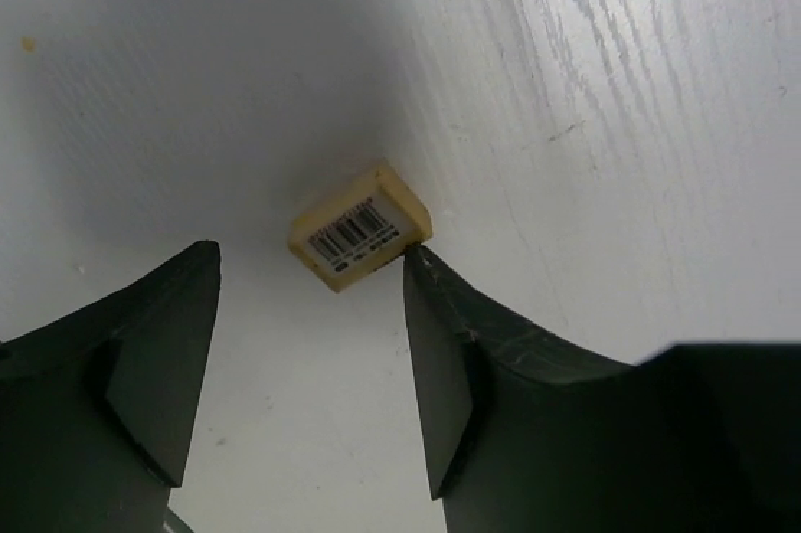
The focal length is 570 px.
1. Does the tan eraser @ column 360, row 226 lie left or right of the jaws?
right
